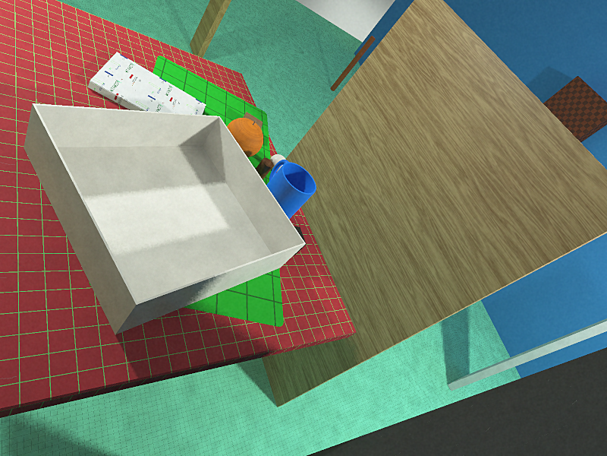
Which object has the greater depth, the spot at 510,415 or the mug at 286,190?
That's the mug at 286,190.
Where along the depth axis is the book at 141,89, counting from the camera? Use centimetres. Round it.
Roughly 71 cm from the viewpoint.
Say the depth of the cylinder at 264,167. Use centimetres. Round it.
Estimated at 77 cm.
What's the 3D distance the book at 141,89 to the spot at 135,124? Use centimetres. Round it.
~16 cm
